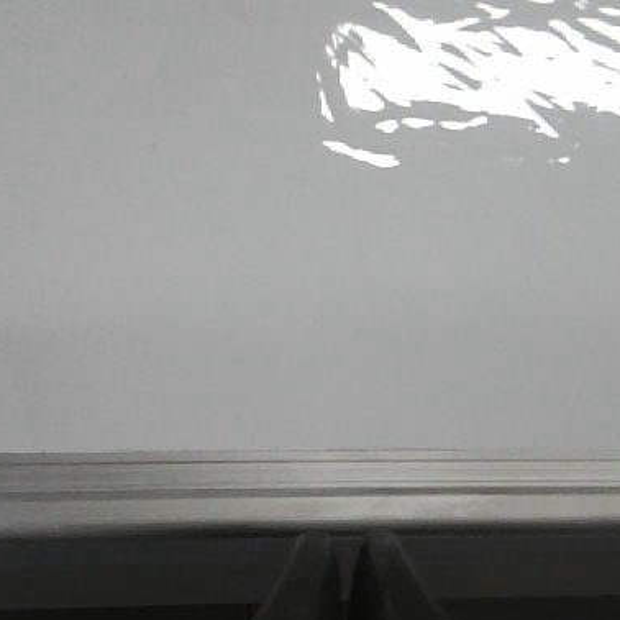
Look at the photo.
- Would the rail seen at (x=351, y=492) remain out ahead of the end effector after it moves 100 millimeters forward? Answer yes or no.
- No
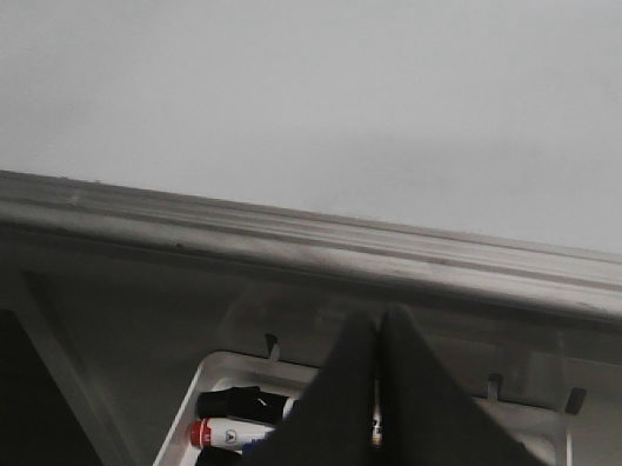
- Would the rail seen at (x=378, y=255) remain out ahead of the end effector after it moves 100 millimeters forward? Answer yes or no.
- No
